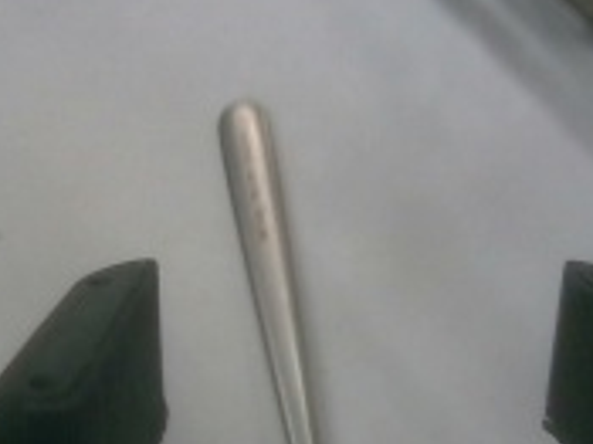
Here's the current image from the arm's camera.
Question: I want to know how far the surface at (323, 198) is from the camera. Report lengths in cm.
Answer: About 18.6 centimeters.

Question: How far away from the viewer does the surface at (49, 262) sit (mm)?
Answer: Its depth is about 191 millimeters.

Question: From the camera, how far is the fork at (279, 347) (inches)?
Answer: Depth: 6.9 inches.

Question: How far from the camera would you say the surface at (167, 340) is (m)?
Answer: Somewhere near 0.182 meters.

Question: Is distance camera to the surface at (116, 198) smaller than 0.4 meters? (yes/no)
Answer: yes

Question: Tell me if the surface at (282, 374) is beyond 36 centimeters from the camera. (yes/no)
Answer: no

